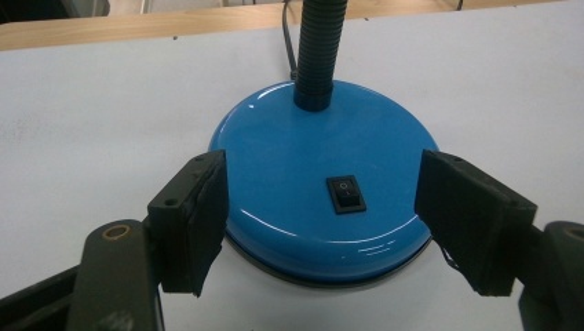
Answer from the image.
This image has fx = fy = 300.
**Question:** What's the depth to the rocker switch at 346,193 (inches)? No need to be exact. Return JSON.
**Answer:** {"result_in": 6}

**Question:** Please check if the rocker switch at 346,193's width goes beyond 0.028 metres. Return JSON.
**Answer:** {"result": false}

